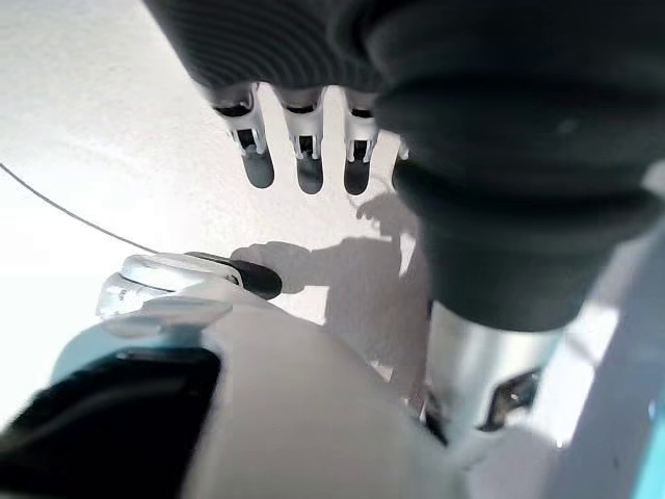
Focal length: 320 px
Distance of the point at (422, 278) from the lens?
A) 732 mm
B) 405 mm
A) 732 mm

Between the point at (422, 278) and the point at (358, 274), how far is it?
A) 152 mm
B) 282 mm
C) 81 mm
A) 152 mm

Quick one: the point at (358, 274) or the point at (69, 189), which is farther out from the camera?
A) the point at (358, 274)
B) the point at (69, 189)
A) the point at (358, 274)

From where the camera sits, does the point at (99, 180) lie nearer than the point at (636, 263)?
A) No
B) Yes
A) No

Is it more than 780 mm from the camera to the point at (78, 318)?
A) Yes
B) No
B) No

Let me check the distance from the point at (69, 189) to the point at (636, 263).
A) 573 mm
B) 816 mm
B) 816 mm

How much distance separates the camera from the point at (110, 211)?
A) 176 mm
B) 305 mm
C) 529 mm
D) 101 mm
C) 529 mm

